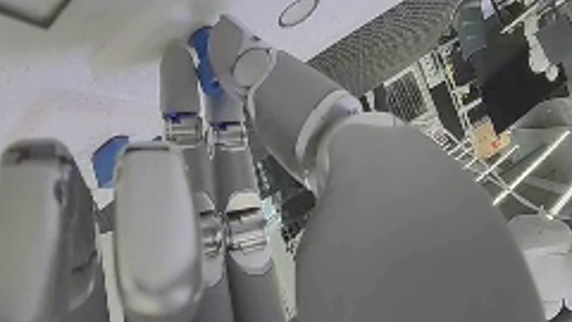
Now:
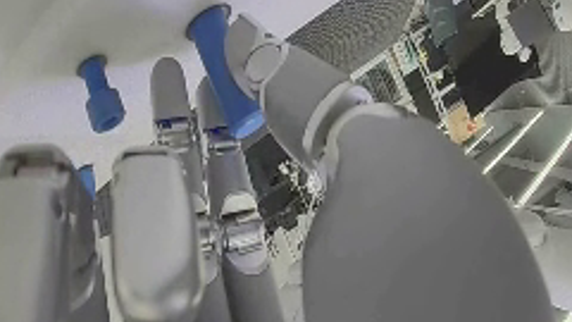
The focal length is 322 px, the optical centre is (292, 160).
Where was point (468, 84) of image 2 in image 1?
[494, 101]
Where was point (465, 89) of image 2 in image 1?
[492, 105]
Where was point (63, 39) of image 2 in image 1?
[182, 7]
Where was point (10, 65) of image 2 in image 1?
[133, 24]
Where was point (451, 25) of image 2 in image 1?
[480, 39]
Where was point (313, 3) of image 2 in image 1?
[374, 6]
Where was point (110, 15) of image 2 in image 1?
out of view
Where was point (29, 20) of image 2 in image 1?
out of view
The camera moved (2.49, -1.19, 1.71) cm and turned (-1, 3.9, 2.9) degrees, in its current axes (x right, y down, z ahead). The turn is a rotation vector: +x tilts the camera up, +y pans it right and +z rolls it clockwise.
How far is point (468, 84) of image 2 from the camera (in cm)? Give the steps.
Same point in image 1: (494, 101)
Lens distortion: too large to triangulate
Depth by eye ~ 250.7 cm
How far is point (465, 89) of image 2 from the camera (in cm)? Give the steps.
Same point in image 1: (492, 105)
Lens distortion: too large to triangulate
Depth by eye ~ 250.4 cm
